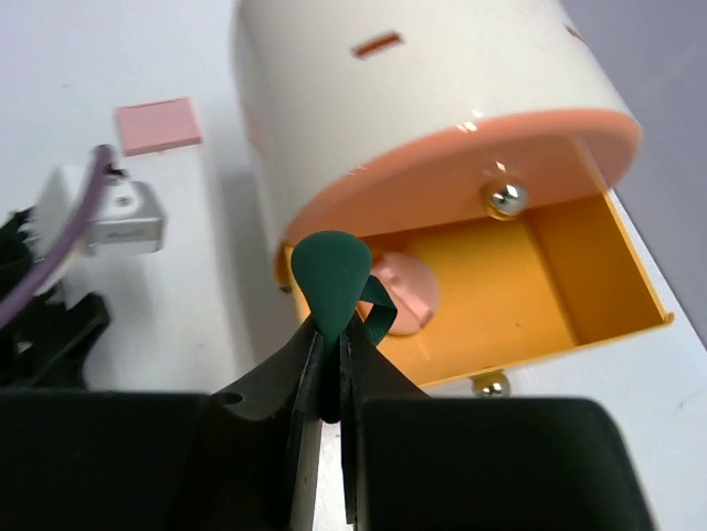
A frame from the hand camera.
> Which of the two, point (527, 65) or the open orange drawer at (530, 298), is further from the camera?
the open orange drawer at (530, 298)
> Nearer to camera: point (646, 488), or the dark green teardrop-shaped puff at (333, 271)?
point (646, 488)
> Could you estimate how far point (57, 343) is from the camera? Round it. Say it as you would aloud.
twenty-three centimetres
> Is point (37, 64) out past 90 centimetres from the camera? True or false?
false
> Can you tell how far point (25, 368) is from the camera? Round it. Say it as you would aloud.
twenty-three centimetres
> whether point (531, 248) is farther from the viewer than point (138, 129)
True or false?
false
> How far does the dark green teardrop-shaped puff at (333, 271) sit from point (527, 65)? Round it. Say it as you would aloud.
fourteen centimetres
